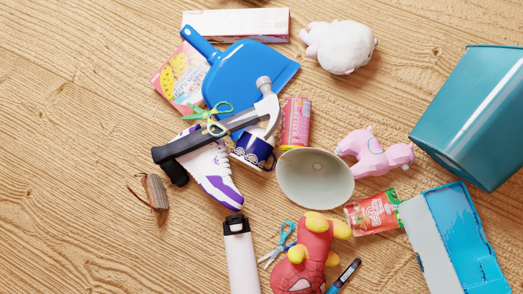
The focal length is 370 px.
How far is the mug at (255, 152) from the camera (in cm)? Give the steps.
Edge pixels: (237, 140), (276, 164)
Actual size ≈ 10.5 cm
Size in the image = √((276 − 237)² + (164 − 140)²) = 46 px
Depth = focal length × actual size ÷ size in the image = 370 × 10.5 ÷ 46 = 84.5 cm
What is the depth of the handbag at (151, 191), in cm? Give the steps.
Edge pixels: (134, 174), (168, 208)
Actual size ≈ 10.8 cm
Size in the image = √((168 − 134)² + (208 − 174)²) = 48 px
Depth = focal length × actual size ÷ size in the image = 370 × 10.8 ÷ 48 = 83.3 cm
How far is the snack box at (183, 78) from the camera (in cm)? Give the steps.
Edge pixels: (161, 66), (204, 104)
Actual size ≈ 14.5 cm
Size in the image = √((204 − 161)² + (104 − 66)²) = 57 px
Depth = focal length × actual size ÷ size in the image = 370 × 14.5 ÷ 57 = 94.1 cm
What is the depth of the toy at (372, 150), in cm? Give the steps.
Edge pixels: (340, 156), (407, 144)
Actual size ≈ 15.0 cm
Size in the image = √((407 − 340)² + (156 − 144)²) = 68 px
Depth = focal length × actual size ÷ size in the image = 370 × 15.0 ÷ 68 = 81.6 cm
